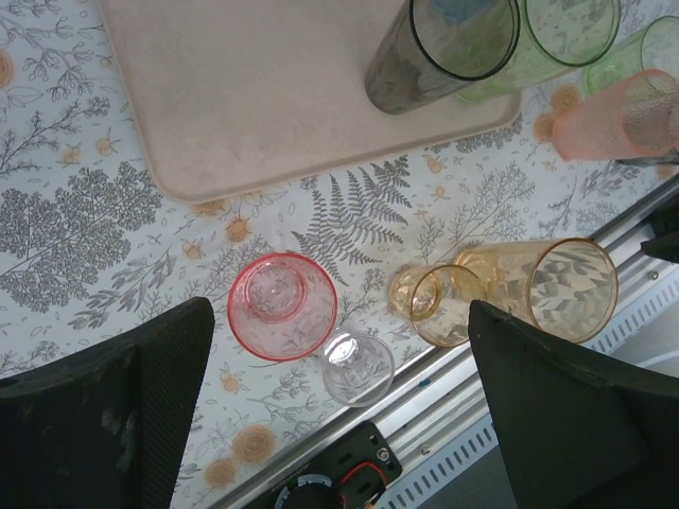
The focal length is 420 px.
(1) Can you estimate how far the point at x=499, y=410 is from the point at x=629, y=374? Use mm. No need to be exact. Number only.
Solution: 47
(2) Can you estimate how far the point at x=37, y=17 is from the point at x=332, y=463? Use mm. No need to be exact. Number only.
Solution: 484
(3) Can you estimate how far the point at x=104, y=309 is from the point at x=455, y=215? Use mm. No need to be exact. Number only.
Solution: 355
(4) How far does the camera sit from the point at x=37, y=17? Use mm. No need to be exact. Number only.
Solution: 344
